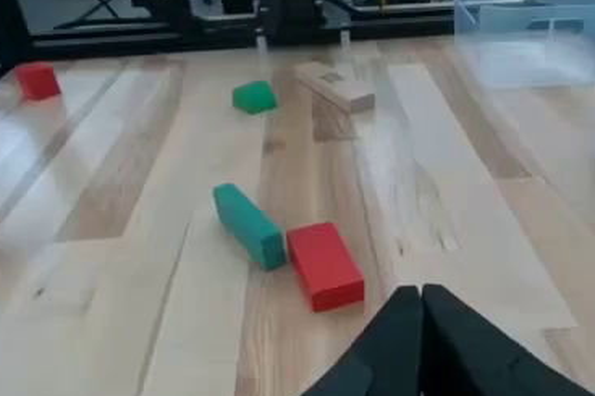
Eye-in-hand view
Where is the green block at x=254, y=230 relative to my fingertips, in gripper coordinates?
0.080 metres left, 0.061 metres down, 0.195 metres forward

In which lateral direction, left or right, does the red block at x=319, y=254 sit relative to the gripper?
Left

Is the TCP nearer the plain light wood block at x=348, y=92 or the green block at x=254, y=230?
The green block

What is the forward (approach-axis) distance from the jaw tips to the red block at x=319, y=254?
0.182 metres

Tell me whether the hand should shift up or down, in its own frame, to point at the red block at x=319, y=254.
Down

